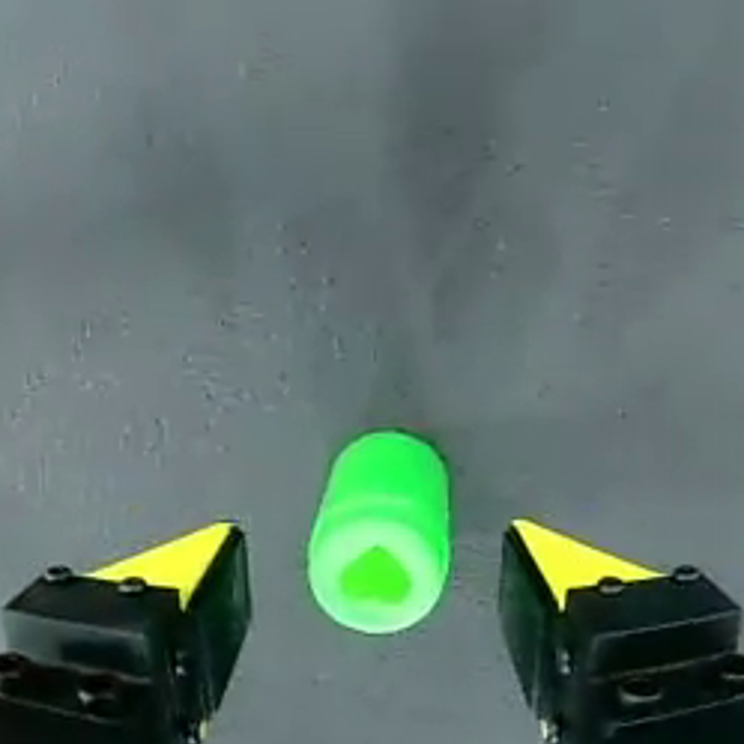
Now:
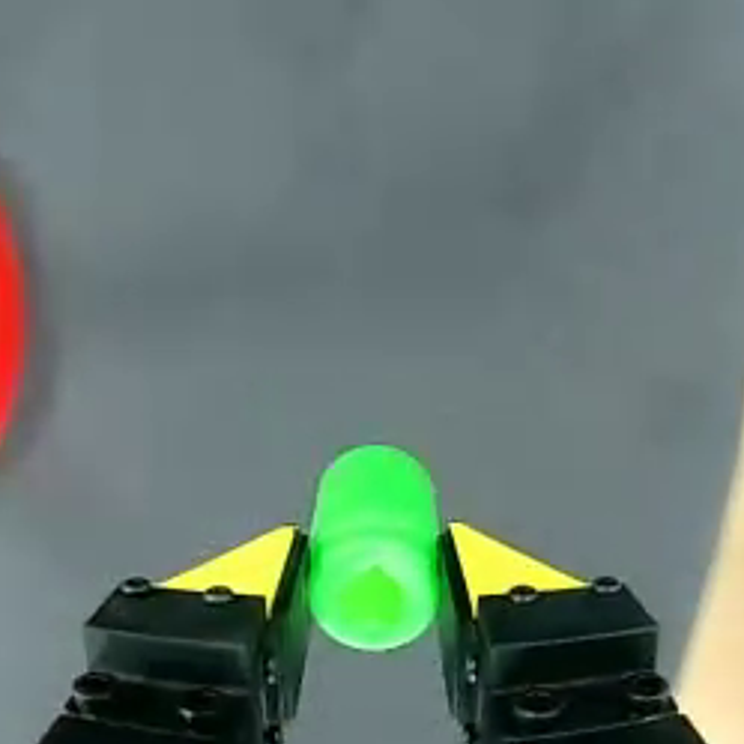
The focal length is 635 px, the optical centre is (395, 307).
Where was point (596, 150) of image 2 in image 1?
out of view
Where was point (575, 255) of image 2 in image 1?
[720, 104]
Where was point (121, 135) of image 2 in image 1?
[41, 22]
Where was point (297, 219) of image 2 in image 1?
[292, 85]
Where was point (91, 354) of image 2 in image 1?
[18, 329]
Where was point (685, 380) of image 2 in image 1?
out of view
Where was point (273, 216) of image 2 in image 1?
[255, 87]
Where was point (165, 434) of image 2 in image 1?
[128, 437]
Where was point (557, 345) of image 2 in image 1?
[713, 241]
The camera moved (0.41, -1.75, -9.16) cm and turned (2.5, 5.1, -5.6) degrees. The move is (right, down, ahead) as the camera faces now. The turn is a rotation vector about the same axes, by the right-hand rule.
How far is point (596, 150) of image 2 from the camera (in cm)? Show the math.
In image 1: out of view, so can't triangulate
Depth ~ 24.3 cm
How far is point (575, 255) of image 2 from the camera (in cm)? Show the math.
In image 1: (720, 104)
Lens distortion: too large to triangulate
Depth ~ 24.3 cm
